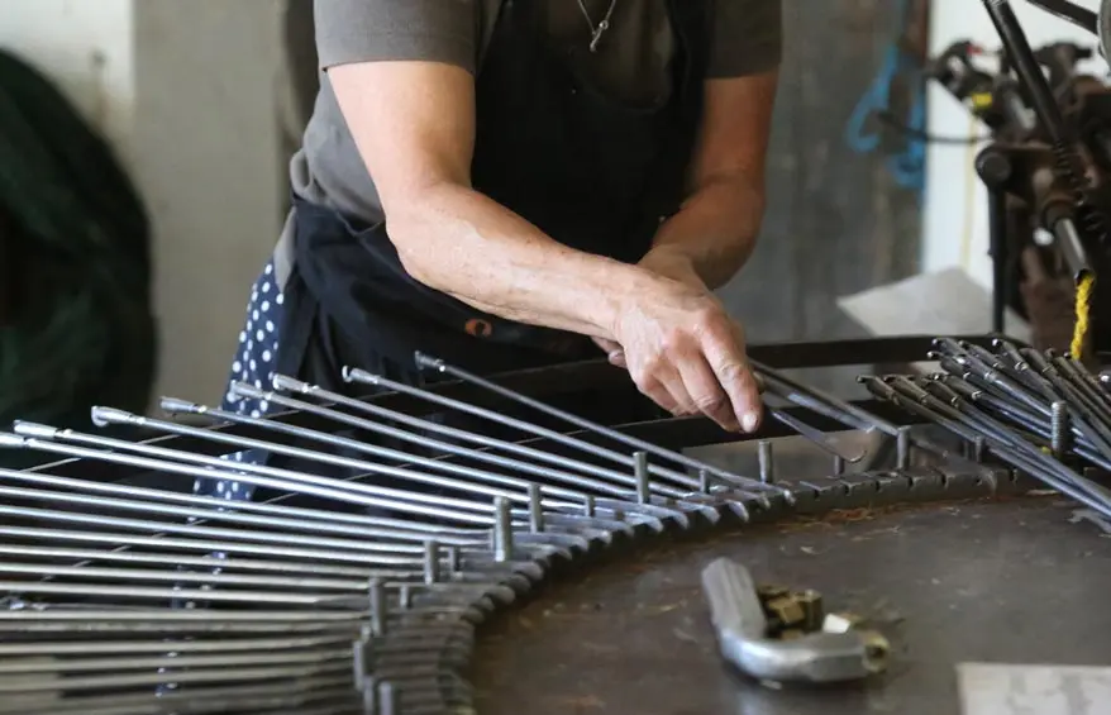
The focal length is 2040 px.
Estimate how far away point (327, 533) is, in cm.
183.6
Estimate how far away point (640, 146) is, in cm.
242.4
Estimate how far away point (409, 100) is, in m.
2.142
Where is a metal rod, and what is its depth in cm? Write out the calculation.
Location: (401, 420)
Edge pixels: (166, 397), (625, 477)
Size in pixels = sqrt((625 - 166)^2 + (477 - 397)^2) = 466 px
True size: about 46.4 cm
Depth = focal length * true size / size in pixels = 2040 * 46.4 / 466 = 203.1 cm
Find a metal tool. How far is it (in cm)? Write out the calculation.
Location: (781, 652)
Edge pixels: (702, 589), (876, 673)
Size in pixels = sqrt((876 - 702)^2 + (673 - 589)^2) = 193 px
True size: about 14.9 cm
Depth = focal length * true size / size in pixels = 2040 * 14.9 / 193 = 157.5 cm
